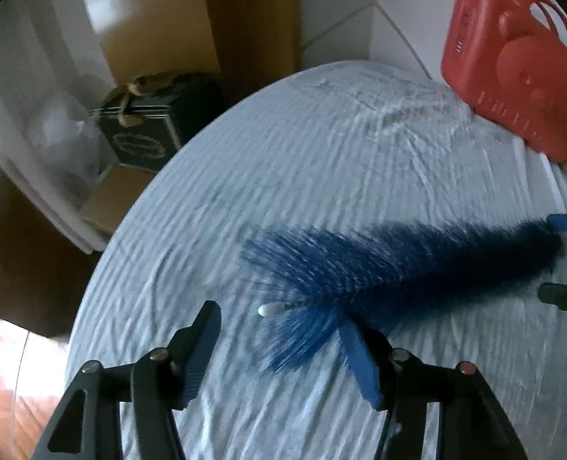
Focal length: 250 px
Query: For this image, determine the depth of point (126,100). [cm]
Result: Around 33.3cm.
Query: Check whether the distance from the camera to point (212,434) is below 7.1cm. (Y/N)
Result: N.
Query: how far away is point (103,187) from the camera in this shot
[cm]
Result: Around 49.2cm.
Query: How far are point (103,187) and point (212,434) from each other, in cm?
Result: Around 61.1cm.
